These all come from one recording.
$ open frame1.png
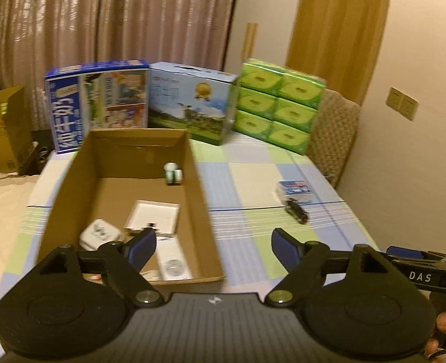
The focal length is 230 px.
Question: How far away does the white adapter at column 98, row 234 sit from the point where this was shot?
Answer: approx. 33.0 centimeters

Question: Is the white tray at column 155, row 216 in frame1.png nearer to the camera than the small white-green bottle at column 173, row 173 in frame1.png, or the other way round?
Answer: the white tray

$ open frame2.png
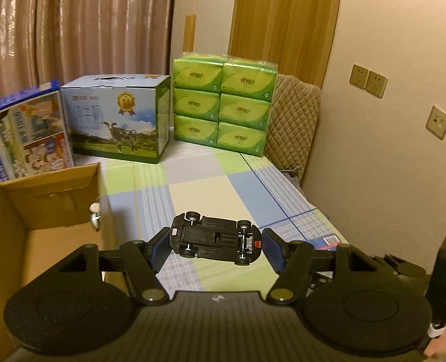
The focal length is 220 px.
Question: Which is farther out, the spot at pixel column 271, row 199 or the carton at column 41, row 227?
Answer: the spot at pixel column 271, row 199

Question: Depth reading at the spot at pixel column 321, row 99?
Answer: approx. 91.6 centimeters

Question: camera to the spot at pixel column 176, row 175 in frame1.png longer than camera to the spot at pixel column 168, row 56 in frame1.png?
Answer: no

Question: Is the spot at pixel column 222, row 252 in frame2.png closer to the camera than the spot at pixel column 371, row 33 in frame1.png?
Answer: yes

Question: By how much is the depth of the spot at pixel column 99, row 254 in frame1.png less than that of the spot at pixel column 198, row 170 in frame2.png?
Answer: 45.8 centimeters

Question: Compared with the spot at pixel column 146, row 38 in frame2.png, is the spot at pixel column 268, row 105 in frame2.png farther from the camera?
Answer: no

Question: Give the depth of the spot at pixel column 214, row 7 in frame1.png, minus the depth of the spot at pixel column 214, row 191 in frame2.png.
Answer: 71.6 centimeters

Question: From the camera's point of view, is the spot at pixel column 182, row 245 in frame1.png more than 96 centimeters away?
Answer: no

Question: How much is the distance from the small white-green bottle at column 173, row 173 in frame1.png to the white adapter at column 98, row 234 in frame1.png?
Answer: approx. 22.3 centimeters

